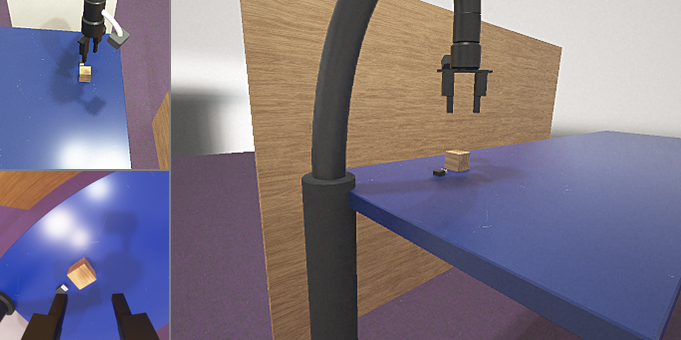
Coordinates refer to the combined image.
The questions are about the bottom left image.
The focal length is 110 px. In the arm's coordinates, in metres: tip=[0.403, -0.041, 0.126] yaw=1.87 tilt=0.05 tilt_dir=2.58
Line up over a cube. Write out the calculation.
Cube: pixel (81, 274)
Going straight down, the gripper lands at: (87, 260)
Offset right in the image ~ -0.011 m
Offset up in the image ~ -0.012 m
Image right, in the arm's axes = (cos(yaw), sin(yaw)) = (cos(1.87), sin(1.87)) = (-0.295, 0.956)
Image up, in the arm's axes = (-sin(yaw), cos(yaw)) = (-0.956, -0.295)
Move = offset right * image right + offset up * image up = -0.011 * (-0.295, 0.956) + (-0.012) * (-0.956, -0.295) = (0.015, -0.007) m
Target = tip + move = (0.403, -0.041) + (0.015, -0.007) = (0.418, -0.048) m
Distance to move = sqrt(0.015**2 + (-0.007)**2) = 0.017 m
Lined up already (within 0.02 m)? 0.017 < 0.02, so yes
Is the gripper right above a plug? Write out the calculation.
Plug: pixel (61, 289)
Going straight down, the gripper lands at: (87, 260)
Offset right in the image ~ -0.061 m
Offset up in the image ~ -0.066 m
Image right, in the arm's axes = (cos(yaw), sin(yaw)) = (cos(1.87), sin(1.87)) = (-0.295, 0.956)
Image up, in the arm's axes = (-sin(yaw), cos(yaw)) = (-0.956, -0.295)
Move = offset right * image right + offset up * image up = -0.061 * (-0.295, 0.956) + (-0.066) * (-0.956, -0.295) = (0.081, -0.039) m
Target = tip + move = (0.403, -0.041) + (0.081, -0.039) = (0.484, -0.080) m
Distance to move = sqrt(0.081**2 + (-0.039)**2) = 0.090 m
Lined up (within 0.02 m)? 0.090 >= 0.02, so no
